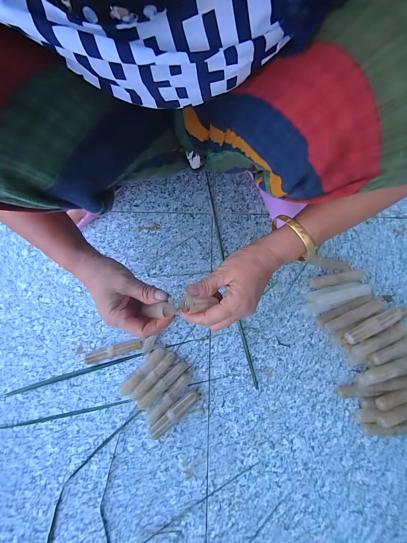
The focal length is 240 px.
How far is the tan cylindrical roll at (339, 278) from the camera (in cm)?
44.0
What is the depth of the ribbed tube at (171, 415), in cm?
38.2
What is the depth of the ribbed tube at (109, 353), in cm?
40.6
